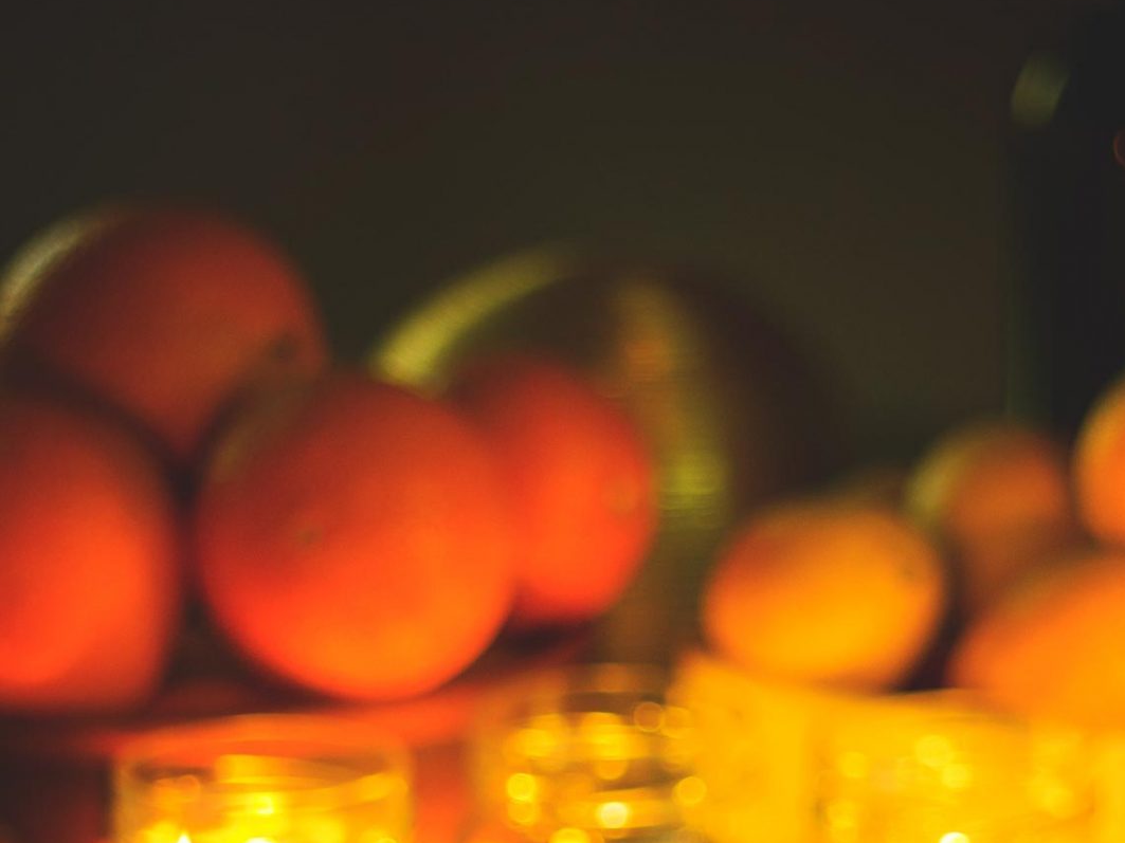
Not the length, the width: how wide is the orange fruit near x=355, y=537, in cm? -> I'd say 7.8 cm.
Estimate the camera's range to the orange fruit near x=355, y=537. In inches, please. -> It's roughly 32.7 in from the lens.
